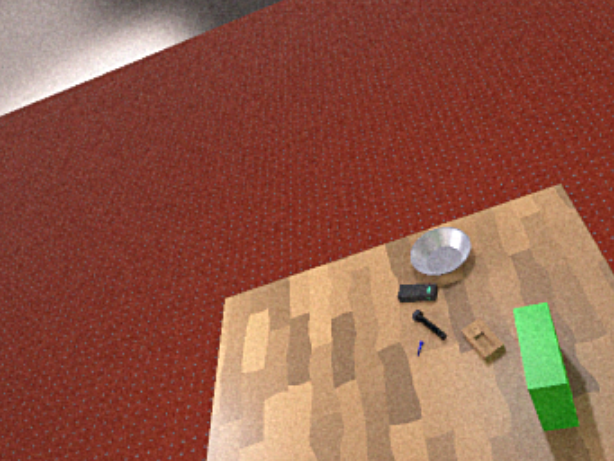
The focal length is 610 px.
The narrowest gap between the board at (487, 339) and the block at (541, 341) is 0.033 m.
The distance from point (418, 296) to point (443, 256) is 0.103 m.
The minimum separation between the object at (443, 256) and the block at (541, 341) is 0.191 m.
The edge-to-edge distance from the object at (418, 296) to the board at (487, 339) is 0.090 m.
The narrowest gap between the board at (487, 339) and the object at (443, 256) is 0.104 m.
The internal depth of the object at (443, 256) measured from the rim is 0.027 m.
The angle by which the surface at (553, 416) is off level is 90 deg.
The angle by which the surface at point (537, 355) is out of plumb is 90 deg.
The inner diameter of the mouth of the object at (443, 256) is 0.109 m.
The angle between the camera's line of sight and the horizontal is 38 deg.
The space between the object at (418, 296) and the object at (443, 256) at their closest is 0.013 m.
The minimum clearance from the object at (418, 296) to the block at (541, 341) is 0.189 m.
